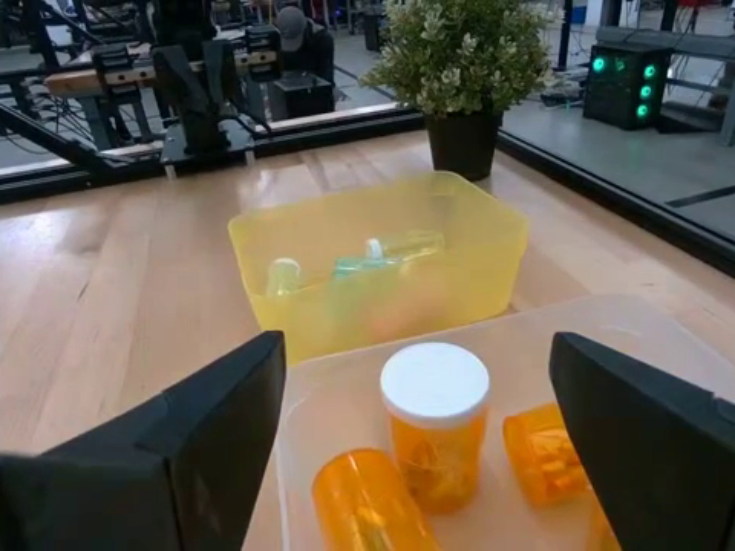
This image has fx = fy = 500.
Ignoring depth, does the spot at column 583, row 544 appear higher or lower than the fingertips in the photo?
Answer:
In the photo, the spot at column 583, row 544 appears lower than the fingertips.
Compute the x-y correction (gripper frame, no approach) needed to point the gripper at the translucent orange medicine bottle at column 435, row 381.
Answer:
Move the gripper 0.6 inches to the right and 2.4 inches down.
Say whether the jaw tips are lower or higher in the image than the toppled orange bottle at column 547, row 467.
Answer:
The jaw tips are higher in the image.
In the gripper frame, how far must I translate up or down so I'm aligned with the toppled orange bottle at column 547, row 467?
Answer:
4.0 inches down in the tool frame.
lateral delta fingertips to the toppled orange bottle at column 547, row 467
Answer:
Close to 2.6 inches to the right.
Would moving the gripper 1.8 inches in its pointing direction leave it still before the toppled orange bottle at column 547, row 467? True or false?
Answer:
True
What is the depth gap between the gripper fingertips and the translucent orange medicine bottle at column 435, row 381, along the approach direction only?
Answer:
The translucent orange medicine bottle at column 435, row 381: 3.4 inches.
